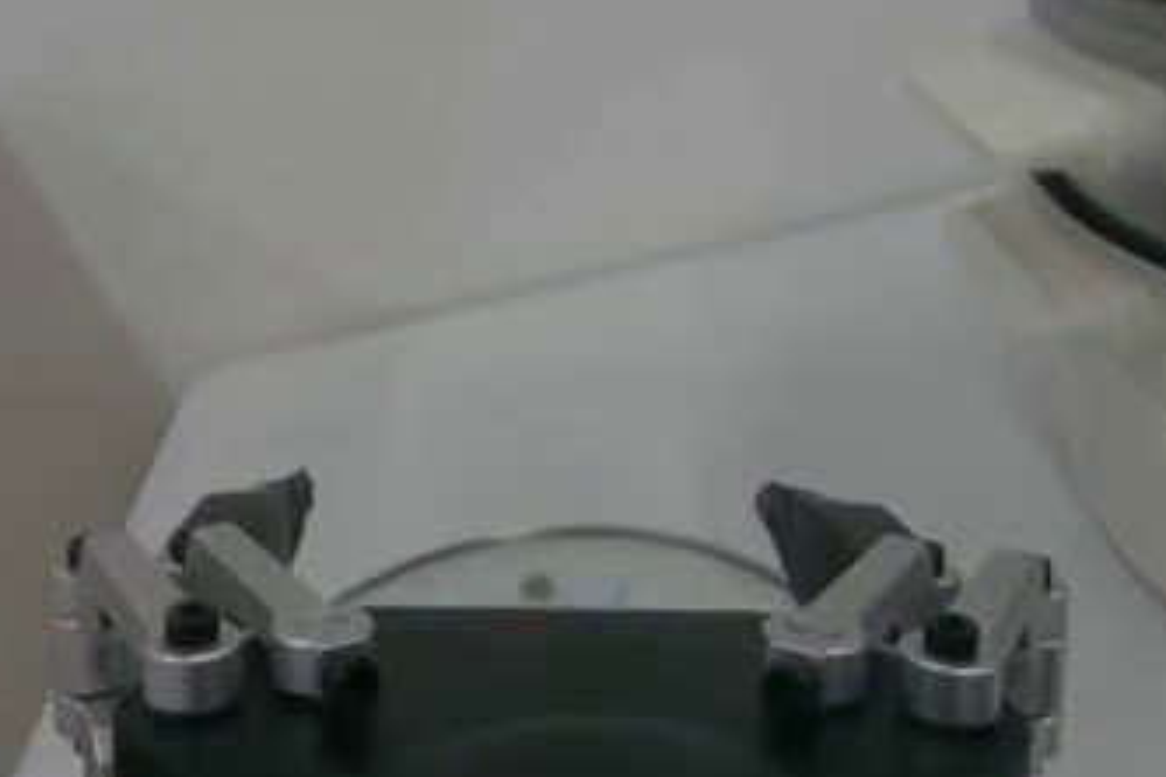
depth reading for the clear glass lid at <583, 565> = 46.8 cm
